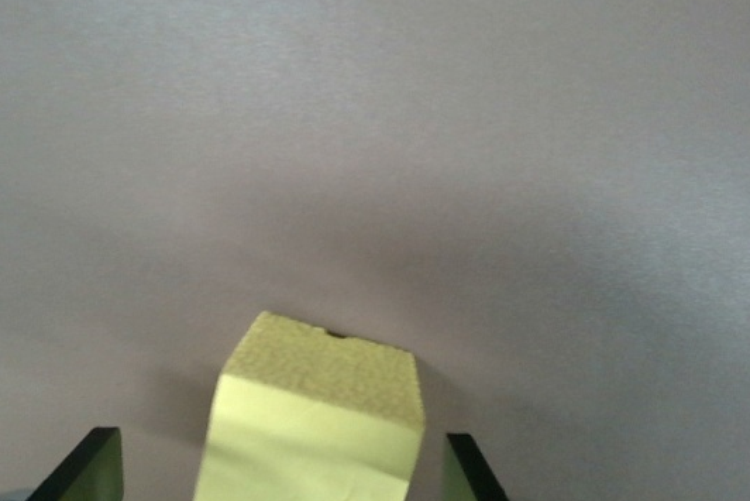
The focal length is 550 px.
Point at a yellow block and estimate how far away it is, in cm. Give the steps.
Pixel: (315, 435)
Opposite edges: (207, 431), (408, 487)
Span in pixels = √((408 − 207)² + (487 − 431)²) = 209 px
Real span ≈ 5.7 cm
Distance = focal length × real span / span in pixels = 550 × 5.7 / 209 = 15.0 cm
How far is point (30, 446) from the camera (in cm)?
22.5
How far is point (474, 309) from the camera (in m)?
0.197
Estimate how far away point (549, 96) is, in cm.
18.0
